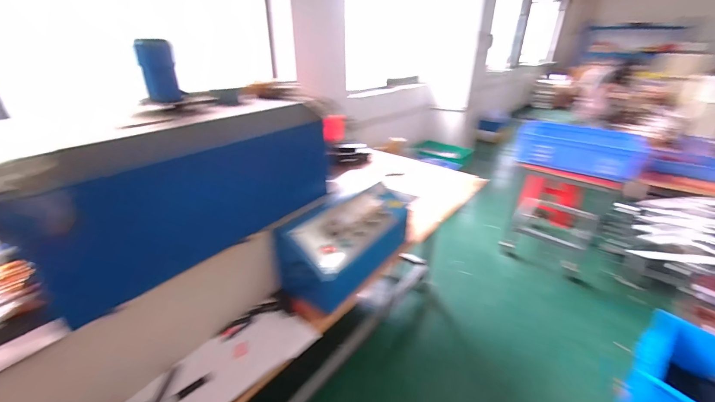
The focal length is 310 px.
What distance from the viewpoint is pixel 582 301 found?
1953 millimetres

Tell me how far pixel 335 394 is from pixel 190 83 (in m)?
1.730

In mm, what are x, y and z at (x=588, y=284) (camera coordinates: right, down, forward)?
(1449, 525, 1958)

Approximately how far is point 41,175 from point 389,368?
1.585m

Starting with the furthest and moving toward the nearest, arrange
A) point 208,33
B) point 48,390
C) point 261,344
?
point 208,33 > point 261,344 > point 48,390

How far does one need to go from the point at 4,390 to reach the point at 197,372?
311 millimetres

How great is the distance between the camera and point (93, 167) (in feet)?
1.772

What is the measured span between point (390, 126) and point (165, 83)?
90.37 inches

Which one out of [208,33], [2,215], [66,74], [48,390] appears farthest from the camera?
[208,33]

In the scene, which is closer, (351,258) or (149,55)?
(149,55)

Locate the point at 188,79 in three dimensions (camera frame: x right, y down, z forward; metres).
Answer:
(-0.849, -0.607, 1.557)

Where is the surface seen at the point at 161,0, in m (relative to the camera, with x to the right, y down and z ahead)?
(-0.831, -0.850, 1.317)

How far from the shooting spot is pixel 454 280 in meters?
2.247

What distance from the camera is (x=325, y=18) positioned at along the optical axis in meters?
2.003

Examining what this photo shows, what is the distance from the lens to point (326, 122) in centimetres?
181.3

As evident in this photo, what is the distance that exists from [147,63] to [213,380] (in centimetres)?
72.1

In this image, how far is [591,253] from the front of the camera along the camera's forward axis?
1.945 metres

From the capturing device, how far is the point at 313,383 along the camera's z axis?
127.4cm

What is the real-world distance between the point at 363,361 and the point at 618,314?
148.1 cm

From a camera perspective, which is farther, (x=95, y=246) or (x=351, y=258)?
(x=351, y=258)

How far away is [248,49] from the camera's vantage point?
5.668ft

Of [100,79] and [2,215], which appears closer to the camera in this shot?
[2,215]

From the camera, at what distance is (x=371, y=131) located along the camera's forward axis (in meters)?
2.728
